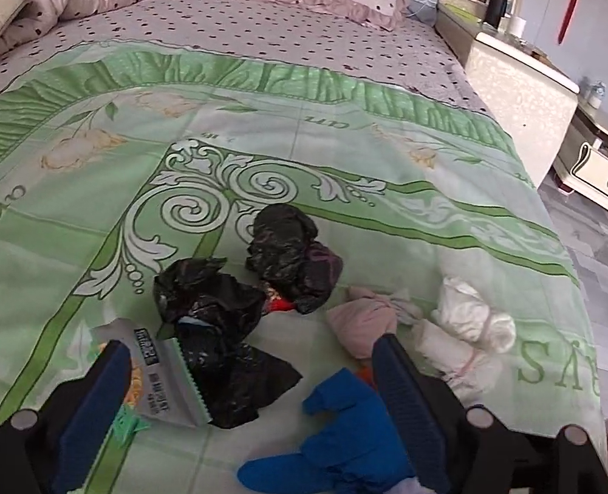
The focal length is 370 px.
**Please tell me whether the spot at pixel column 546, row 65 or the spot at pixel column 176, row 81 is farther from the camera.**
spot at pixel column 546, row 65

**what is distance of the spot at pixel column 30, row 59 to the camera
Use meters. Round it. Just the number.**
0.56

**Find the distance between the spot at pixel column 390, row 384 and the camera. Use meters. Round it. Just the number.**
0.10

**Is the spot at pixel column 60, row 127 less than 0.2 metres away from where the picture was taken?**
nope

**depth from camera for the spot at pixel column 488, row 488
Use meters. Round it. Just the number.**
0.06

